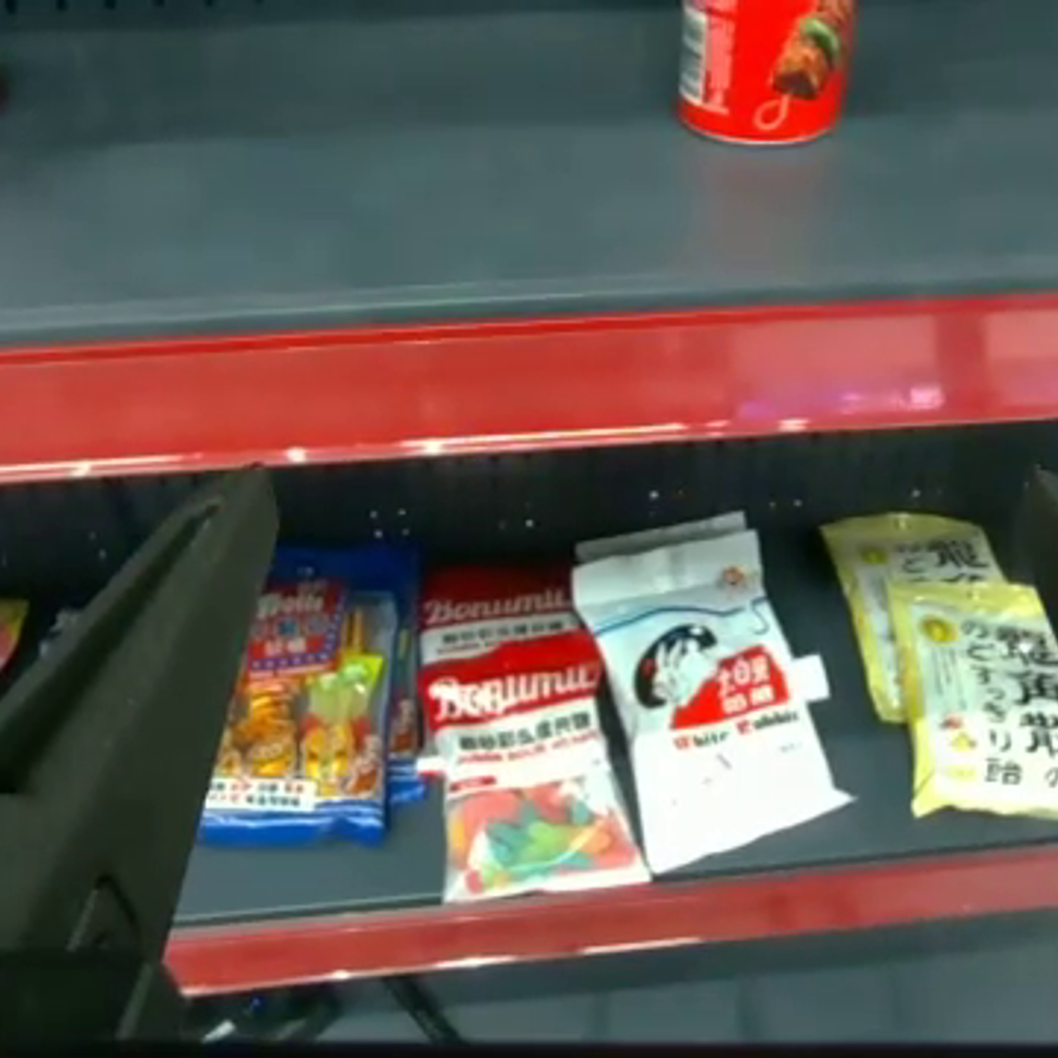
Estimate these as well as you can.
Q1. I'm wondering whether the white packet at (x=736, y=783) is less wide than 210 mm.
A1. yes

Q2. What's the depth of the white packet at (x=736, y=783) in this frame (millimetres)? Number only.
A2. 627

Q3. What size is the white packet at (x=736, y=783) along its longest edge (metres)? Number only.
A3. 0.21

